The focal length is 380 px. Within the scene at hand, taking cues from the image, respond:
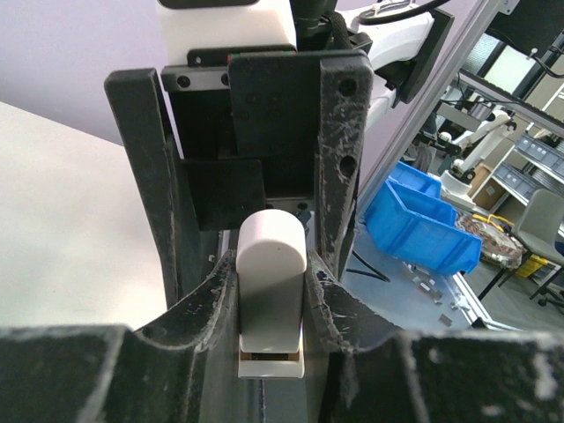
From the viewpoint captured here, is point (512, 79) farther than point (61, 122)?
Yes

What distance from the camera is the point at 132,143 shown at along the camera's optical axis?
0.534ft

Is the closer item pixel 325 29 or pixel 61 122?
pixel 325 29

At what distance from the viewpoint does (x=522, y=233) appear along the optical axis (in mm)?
3316

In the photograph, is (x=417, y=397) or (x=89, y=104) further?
(x=89, y=104)

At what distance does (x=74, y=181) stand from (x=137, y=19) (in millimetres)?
310

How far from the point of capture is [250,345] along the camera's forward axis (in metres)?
0.130

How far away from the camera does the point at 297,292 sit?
0.393 feet

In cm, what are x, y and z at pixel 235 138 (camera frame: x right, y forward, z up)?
(-2.3, 19.0, 3.6)

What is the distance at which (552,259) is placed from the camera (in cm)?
322.8

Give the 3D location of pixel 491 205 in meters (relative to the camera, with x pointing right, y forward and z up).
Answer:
(2.754, 5.004, 0.075)

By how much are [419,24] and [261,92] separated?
13.35 inches

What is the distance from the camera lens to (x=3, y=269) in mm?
393

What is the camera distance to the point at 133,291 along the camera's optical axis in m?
0.446

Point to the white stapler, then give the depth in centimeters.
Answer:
[271,264], 11.5 centimeters

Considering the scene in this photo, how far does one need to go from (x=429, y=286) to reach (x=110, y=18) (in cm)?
78.1

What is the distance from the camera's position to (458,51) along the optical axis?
70.8 centimetres
